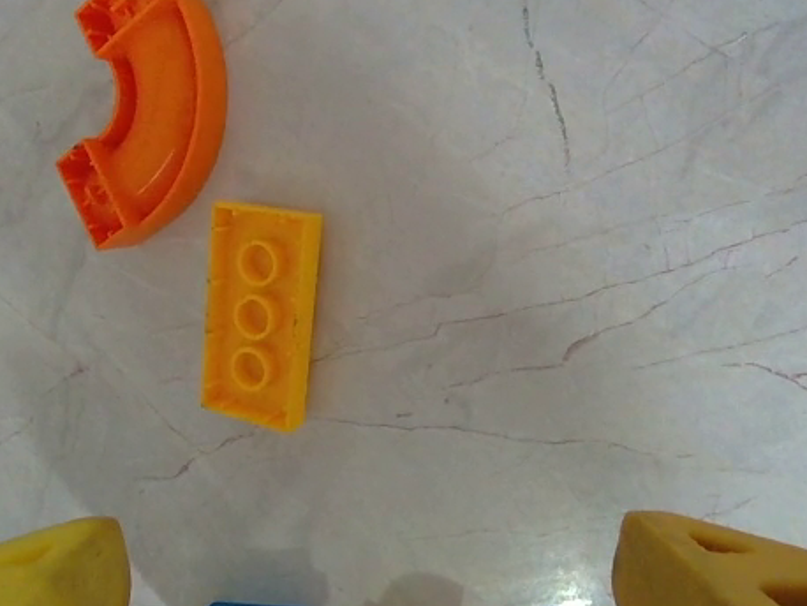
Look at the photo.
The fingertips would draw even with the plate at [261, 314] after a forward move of 11.3 centimeters.
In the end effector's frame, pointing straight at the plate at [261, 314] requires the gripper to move down.
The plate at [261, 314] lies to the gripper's left.
